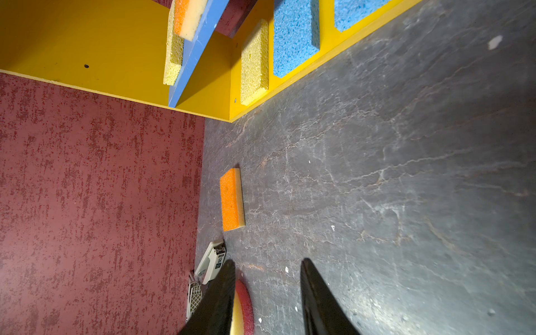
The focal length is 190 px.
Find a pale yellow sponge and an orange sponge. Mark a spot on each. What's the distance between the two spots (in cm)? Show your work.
Pale yellow sponge: pixel (176, 42), depth: about 26.6 cm
Orange sponge: pixel (229, 182), depth: about 40.7 cm
Difference in the image plane: about 20.3 cm
Depth difference = 40.7 - 26.6 = 14.1 cm
Total distance = sqrt(difference in the image plane^2 + depth difference^2) = sqrt(20.3^2 + 14.1^2) = 24.7 cm
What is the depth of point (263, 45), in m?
0.322
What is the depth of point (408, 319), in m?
0.150
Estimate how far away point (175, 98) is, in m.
0.346
